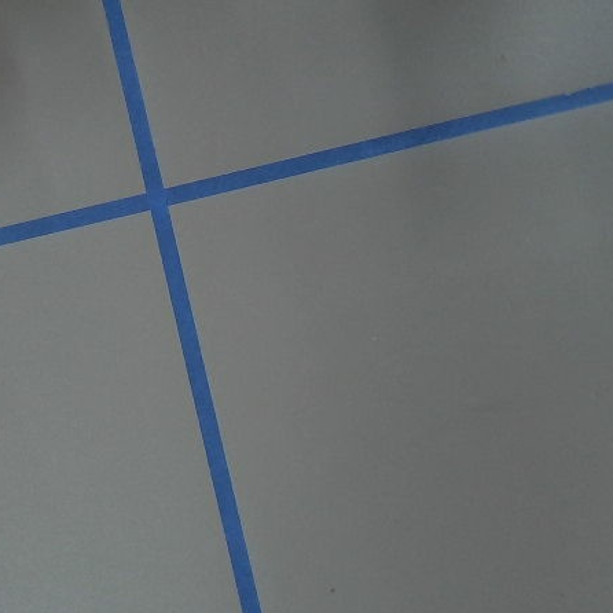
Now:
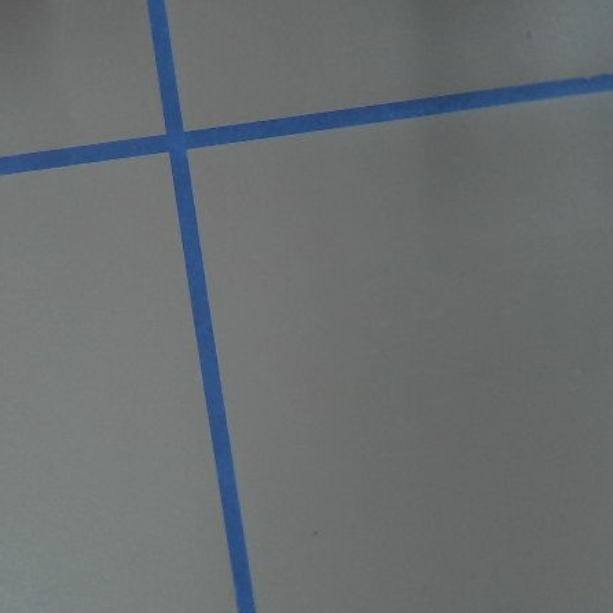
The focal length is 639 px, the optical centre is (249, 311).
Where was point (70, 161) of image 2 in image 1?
[53, 228]
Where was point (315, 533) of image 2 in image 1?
[334, 590]
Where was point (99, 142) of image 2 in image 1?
[80, 207]
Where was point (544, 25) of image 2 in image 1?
[518, 46]
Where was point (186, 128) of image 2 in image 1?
[166, 185]
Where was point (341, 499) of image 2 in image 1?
[358, 552]
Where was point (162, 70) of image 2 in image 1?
[137, 131]
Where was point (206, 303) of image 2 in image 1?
[200, 358]
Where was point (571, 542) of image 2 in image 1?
[608, 579]
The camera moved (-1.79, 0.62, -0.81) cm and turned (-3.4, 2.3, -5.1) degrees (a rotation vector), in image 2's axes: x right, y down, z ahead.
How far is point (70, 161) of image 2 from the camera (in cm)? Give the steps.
In image 1: (53, 228)
Lens distortion: small
With the camera's turn undone = (53, 228) rotated by (3.4, -2.3, 5.1) degrees = (32, 169)
Disparity in x = 32 - 70 = -38 px
Pixels from centre = 32 - 249 = -217 px
Depth = (focal length * move right - pixels from centre * move ahead) / disparity = (639 * (-1.79) - (-217) * (-0.81)) / (-38) = (-1143.81 - 175.77) / (-38) = -1319.58 / (-38) = 34.7 cm
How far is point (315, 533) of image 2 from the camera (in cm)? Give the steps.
In image 1: (334, 590)
Lens distortion: small
With the camera's turn undone = (334, 590) rotated by (3.4, -2.3, 5.1) degrees = (284, 550)
Disparity in x = 284 - 315 = -31 px
Pixels from centre = 284 - 249 = 35 px
Depth = (focal length * move right - pixels from centre * move ahead) / disparity = (639 * (-1.79) - 35 * (-0.81)) / (-31) = (-1143.81 - (-28.35)) / (-31) = -1115.46 / (-31) = 36.0 cm
